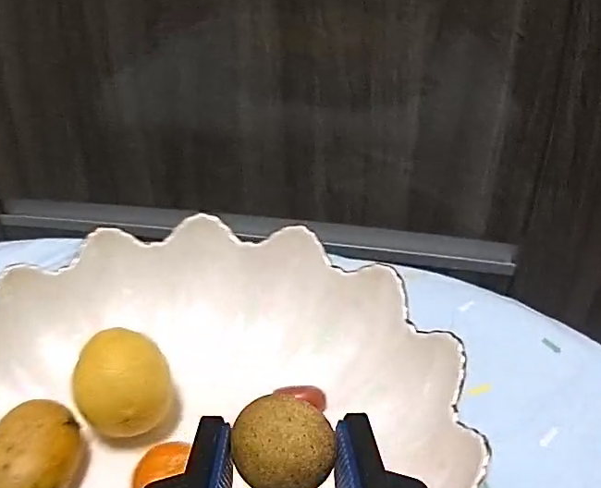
Distance of the spot at (457, 150) from the lens?
Options: 0.49 m | 0.86 m | 0.27 m | 1.52 m
0.49 m
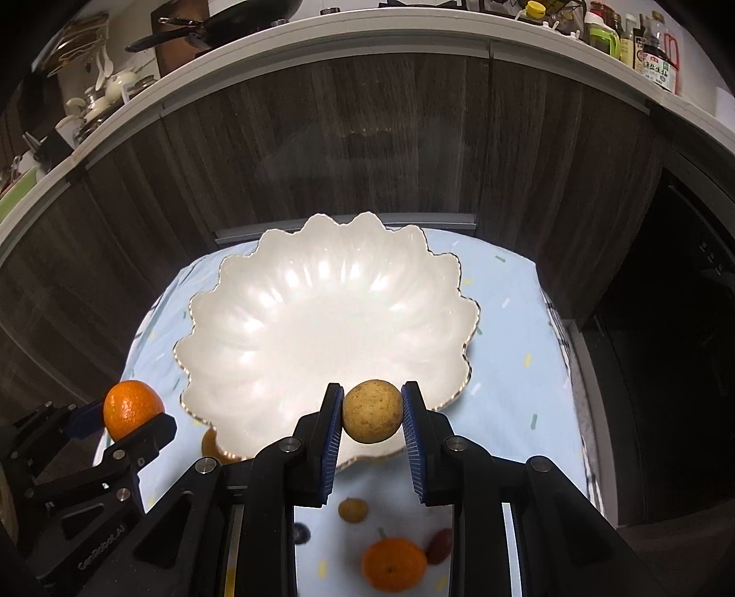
Distance of the spot at (465, 267) from the lens?
Options: 0.16 m | 1.56 m | 0.72 m | 0.34 m
0.34 m
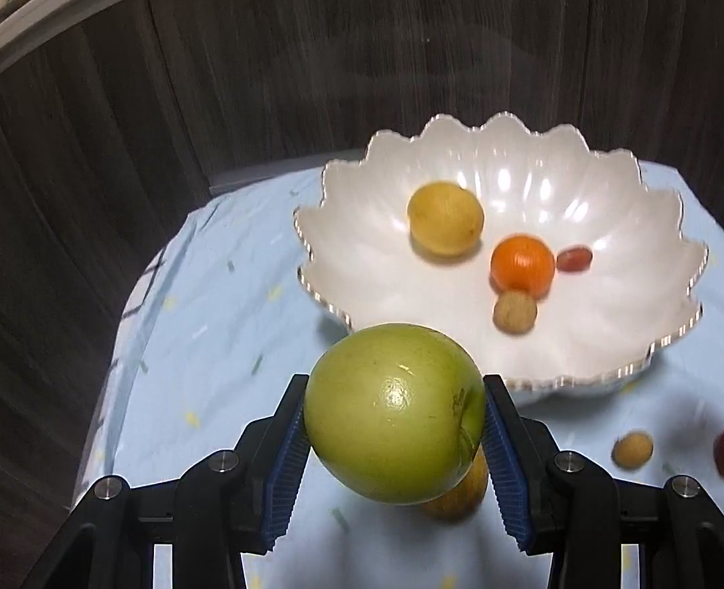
Distance of the spot at (227, 203) from the lens?
Options: 0.41 m | 0.21 m
0.41 m
